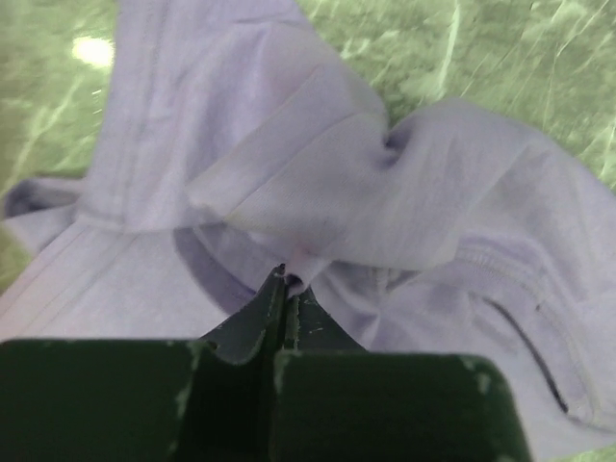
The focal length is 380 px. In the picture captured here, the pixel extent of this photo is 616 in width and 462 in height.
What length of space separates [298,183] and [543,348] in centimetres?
19.9

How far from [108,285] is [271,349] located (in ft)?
0.481

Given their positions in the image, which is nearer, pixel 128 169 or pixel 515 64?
pixel 128 169

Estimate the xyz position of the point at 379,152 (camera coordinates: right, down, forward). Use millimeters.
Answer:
(32, -36, 166)

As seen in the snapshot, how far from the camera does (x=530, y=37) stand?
0.647 feet

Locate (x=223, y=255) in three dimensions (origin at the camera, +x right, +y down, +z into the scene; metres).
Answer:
(-0.045, 0.012, 0.203)

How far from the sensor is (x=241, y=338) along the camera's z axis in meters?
0.081

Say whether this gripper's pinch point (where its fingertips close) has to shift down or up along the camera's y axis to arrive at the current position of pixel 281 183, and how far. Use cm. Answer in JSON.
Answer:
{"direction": "up", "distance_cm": 3.8}

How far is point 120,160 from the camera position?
0.582ft

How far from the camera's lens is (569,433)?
255 millimetres

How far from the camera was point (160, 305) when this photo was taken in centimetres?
19.7

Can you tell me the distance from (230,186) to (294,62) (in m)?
0.066

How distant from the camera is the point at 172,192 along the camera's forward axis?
17.7 cm

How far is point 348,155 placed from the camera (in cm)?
16.1

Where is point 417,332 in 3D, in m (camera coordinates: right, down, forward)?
(0.067, 0.060, 0.229)

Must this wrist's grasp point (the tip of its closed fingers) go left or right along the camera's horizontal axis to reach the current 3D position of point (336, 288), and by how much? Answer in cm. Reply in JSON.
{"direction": "right", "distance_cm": 2.3}

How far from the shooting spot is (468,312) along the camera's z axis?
8.90 inches

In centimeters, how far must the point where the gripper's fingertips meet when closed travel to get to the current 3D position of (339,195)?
4.1

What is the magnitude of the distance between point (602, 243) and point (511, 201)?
0.235ft

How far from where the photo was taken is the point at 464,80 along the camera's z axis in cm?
20.0

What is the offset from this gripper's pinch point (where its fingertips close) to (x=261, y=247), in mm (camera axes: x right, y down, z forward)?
(-18, -10, 54)

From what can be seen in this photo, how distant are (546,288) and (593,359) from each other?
0.235ft

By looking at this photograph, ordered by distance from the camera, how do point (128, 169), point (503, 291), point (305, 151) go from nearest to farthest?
1. point (305, 151)
2. point (128, 169)
3. point (503, 291)

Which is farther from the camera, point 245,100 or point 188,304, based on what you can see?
point 188,304

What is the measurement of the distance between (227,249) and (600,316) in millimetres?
247

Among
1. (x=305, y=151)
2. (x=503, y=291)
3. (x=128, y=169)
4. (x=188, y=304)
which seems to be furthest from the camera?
(x=503, y=291)
